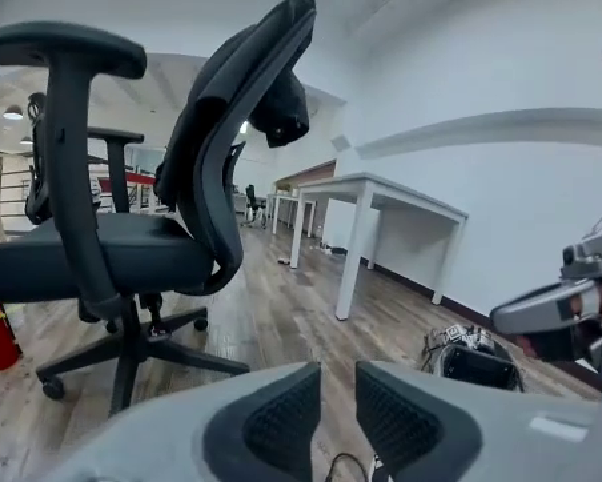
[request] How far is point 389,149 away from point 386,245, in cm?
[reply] ~108.8cm.
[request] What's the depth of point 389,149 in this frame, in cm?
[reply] ~203.6cm.
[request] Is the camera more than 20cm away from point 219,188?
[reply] Yes.
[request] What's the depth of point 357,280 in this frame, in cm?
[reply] ~166.0cm.
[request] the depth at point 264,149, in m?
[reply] ~5.353m.
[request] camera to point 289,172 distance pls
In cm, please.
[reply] ~499.5cm.
